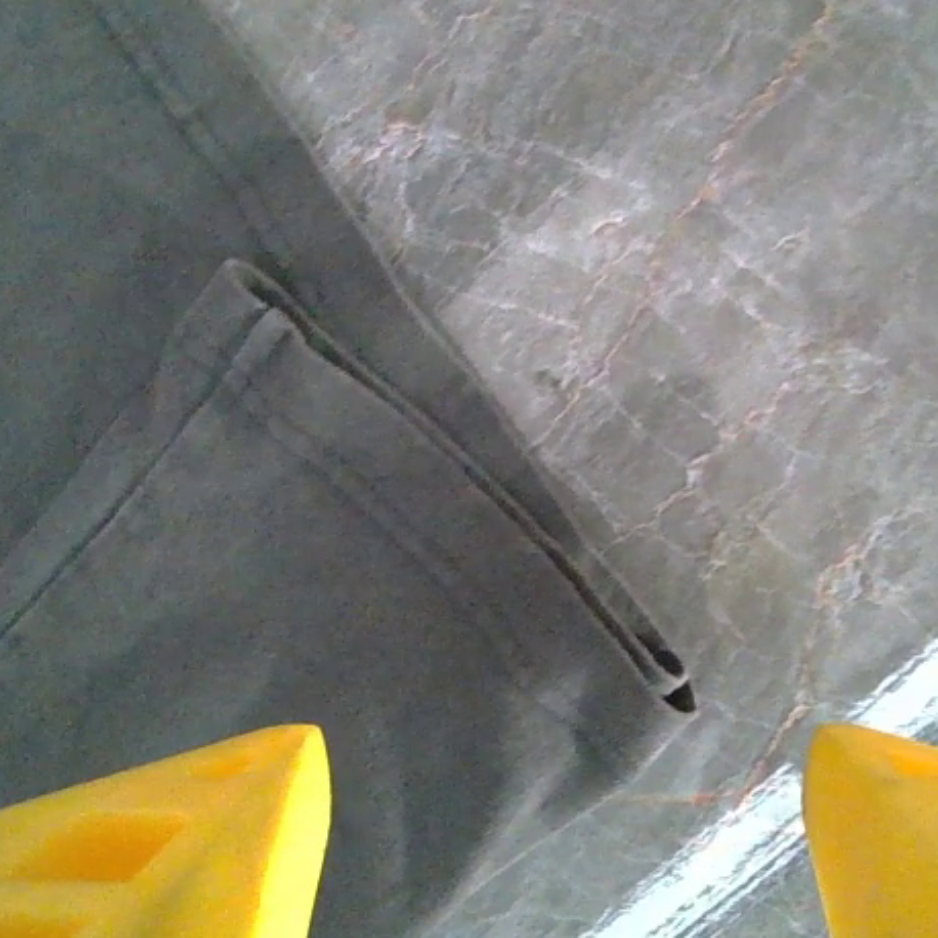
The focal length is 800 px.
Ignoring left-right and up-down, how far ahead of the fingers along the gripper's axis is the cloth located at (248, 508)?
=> About 102 mm
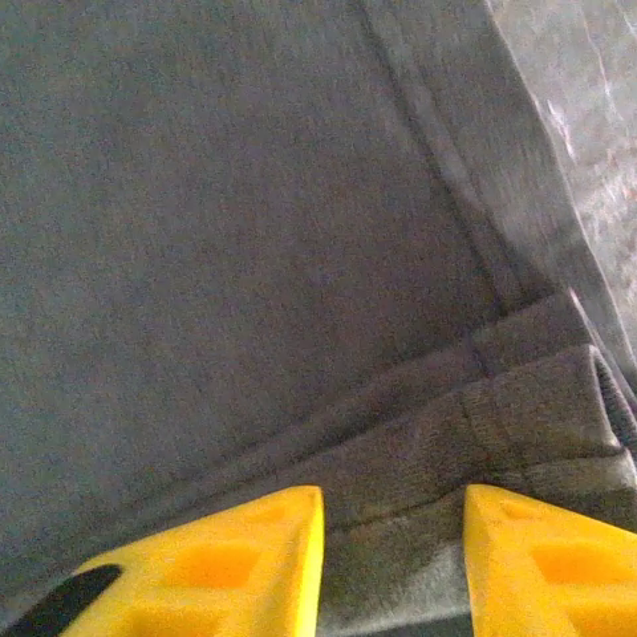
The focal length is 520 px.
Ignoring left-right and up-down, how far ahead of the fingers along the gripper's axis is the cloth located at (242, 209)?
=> About 42 mm
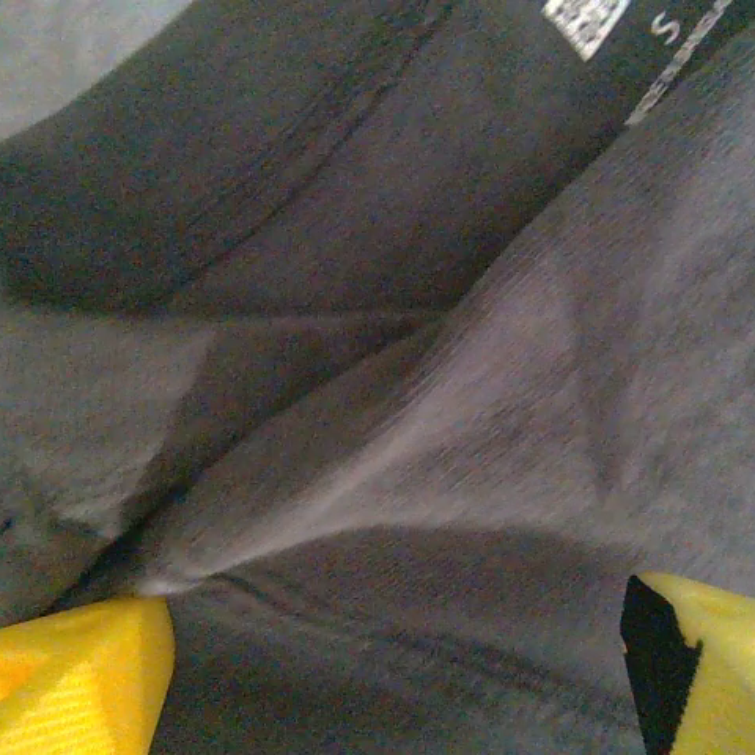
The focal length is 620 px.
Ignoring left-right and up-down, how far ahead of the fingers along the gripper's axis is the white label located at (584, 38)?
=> About 33 mm
